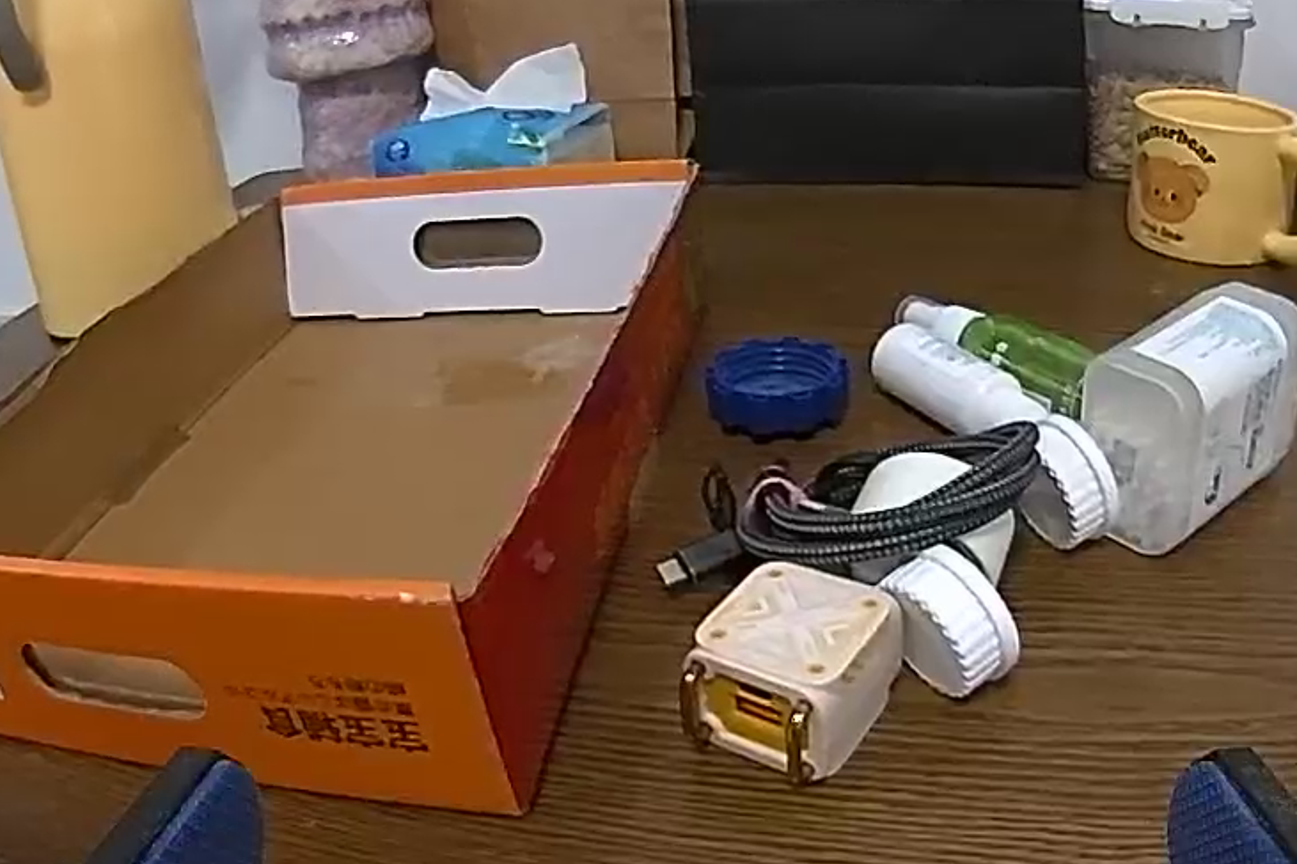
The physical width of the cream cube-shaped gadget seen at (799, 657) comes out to 2 inches.
